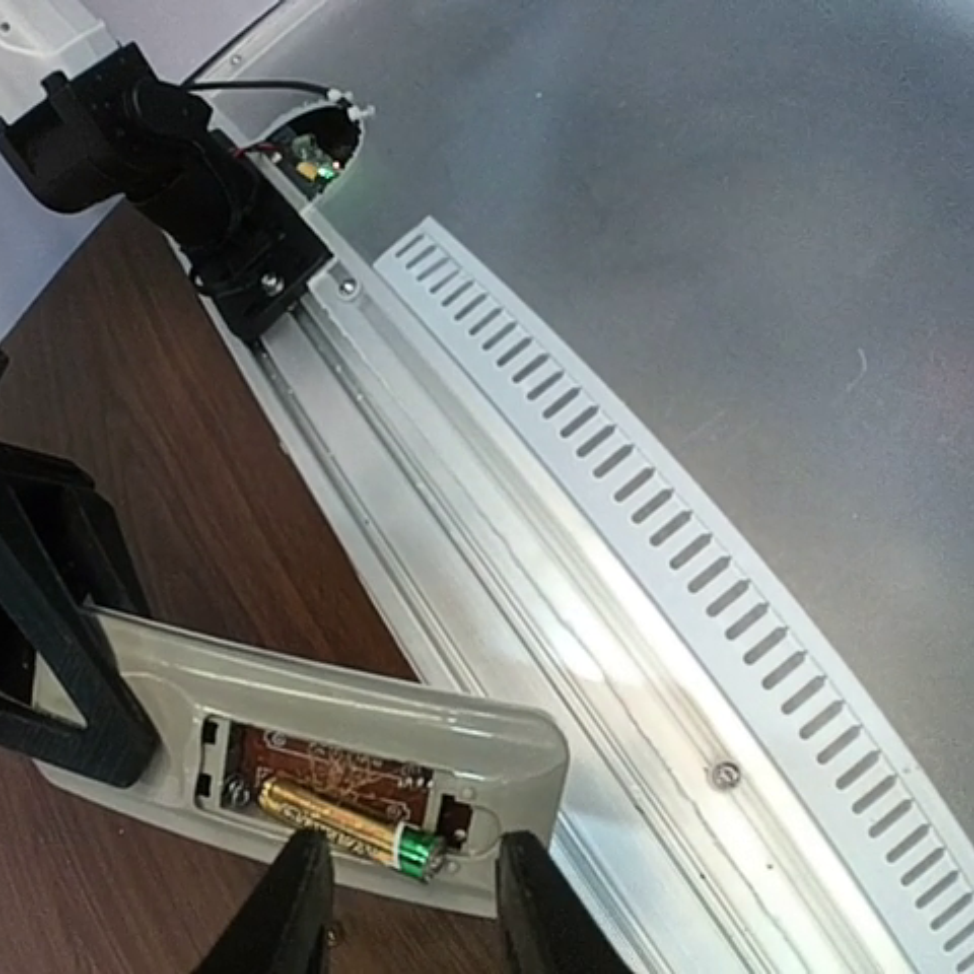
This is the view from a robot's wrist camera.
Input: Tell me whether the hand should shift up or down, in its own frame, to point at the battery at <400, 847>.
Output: Down.
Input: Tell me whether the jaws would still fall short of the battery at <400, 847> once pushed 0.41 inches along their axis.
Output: Yes.
